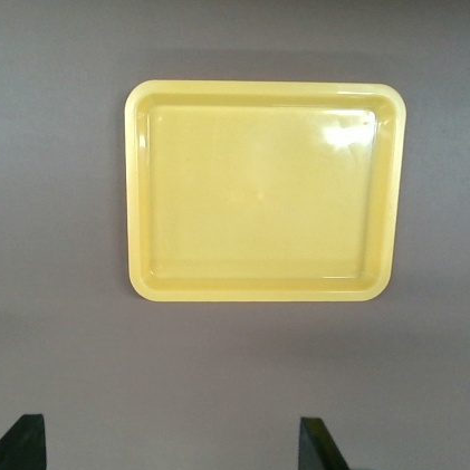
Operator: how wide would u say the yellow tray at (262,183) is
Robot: 13.0 inches
